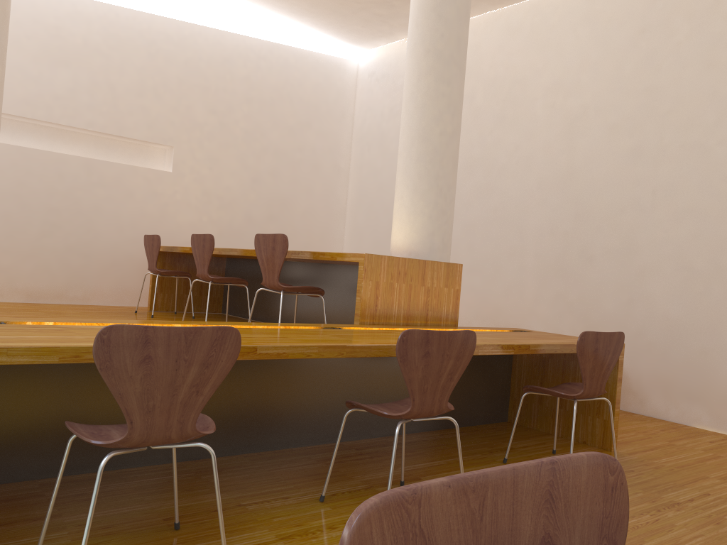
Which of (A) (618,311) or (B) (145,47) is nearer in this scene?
(A) (618,311)

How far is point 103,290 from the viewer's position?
6045 mm

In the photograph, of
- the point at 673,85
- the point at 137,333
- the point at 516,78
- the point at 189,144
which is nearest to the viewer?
the point at 137,333

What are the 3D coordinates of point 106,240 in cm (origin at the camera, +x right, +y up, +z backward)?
(-247, 31, -604)

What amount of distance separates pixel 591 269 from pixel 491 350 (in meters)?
2.64

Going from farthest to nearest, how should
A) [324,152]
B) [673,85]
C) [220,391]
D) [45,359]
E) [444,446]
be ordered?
[324,152]
[673,85]
[444,446]
[220,391]
[45,359]

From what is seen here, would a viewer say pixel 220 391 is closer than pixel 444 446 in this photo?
Yes

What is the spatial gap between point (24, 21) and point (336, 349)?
499 centimetres

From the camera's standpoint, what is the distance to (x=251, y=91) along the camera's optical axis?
691cm

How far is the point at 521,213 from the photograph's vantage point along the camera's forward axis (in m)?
5.69

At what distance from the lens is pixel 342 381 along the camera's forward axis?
3.22 metres

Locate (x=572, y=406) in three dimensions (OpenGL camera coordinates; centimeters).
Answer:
(123, -79, -370)

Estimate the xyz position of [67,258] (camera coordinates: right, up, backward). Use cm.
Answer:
(-274, 13, -583)

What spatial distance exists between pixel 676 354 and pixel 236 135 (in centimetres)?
477

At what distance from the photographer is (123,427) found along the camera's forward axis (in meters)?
1.80

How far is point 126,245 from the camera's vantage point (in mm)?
6160

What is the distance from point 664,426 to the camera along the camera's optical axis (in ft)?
14.2

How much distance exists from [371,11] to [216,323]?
15.7 ft

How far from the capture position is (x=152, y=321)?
257 centimetres

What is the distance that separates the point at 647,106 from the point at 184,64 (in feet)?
14.4

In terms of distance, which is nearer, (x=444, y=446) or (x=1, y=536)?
(x=1, y=536)

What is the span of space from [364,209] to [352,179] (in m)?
0.48

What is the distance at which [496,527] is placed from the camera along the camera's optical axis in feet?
1.87
